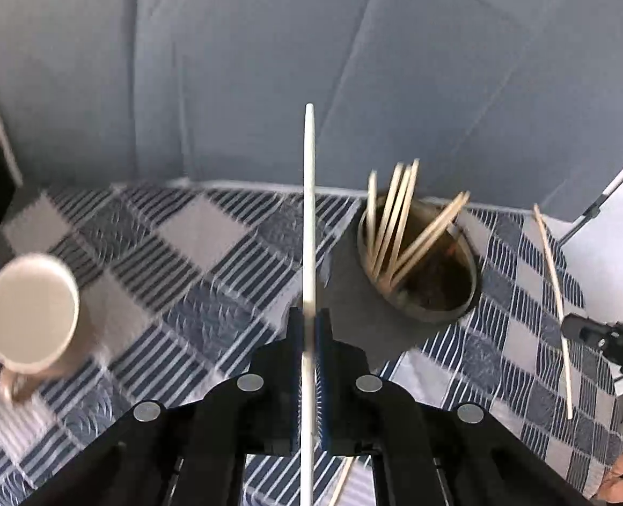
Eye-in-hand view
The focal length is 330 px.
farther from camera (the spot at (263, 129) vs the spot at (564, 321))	spot at (263, 129)
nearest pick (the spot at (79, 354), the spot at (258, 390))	spot at (258, 390)
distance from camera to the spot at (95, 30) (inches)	7.6
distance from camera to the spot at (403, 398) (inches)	2.8
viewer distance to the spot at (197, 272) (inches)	13.0
